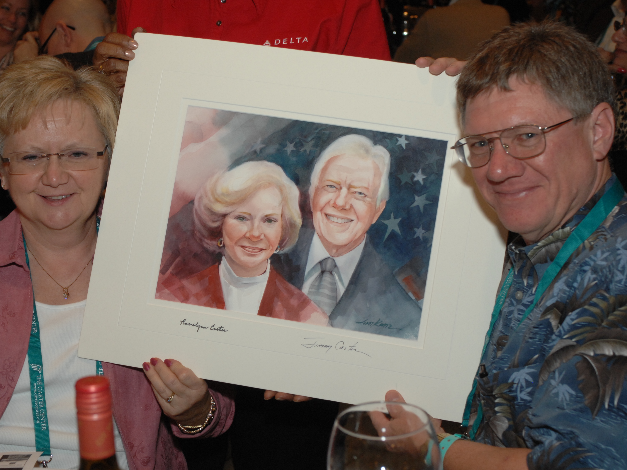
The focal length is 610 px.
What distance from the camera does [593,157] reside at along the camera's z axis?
1.45 metres

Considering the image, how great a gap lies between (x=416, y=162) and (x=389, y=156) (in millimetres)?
73

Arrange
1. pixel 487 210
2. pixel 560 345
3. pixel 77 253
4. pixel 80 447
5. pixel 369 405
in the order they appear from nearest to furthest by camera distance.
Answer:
pixel 80 447, pixel 369 405, pixel 560 345, pixel 487 210, pixel 77 253

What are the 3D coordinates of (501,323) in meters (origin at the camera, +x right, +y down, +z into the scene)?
(0.46, 0.22, 1.53)

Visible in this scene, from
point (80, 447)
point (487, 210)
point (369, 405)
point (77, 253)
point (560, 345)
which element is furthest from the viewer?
point (77, 253)

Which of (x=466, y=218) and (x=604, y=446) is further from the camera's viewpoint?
(x=466, y=218)

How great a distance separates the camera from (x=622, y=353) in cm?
117

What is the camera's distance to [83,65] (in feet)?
8.78

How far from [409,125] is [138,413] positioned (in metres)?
1.20

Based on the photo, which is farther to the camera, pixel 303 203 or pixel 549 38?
pixel 303 203

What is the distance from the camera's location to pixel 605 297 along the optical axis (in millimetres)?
1259

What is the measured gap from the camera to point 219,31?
2341 mm

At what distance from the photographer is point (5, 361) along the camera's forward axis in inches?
69.7

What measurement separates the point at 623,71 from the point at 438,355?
3.54 meters

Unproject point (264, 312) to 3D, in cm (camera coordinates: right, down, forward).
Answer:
(-13, 21, 165)

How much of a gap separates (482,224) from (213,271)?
735mm

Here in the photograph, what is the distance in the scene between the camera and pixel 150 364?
1679mm

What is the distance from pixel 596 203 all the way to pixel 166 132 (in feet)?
3.68

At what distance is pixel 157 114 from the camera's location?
171 cm

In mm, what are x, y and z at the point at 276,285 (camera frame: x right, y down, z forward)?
(-100, 137, 1663)

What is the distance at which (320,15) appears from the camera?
90.9 inches

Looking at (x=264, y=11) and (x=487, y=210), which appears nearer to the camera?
(x=487, y=210)

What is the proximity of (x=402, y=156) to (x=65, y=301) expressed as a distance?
1.17m
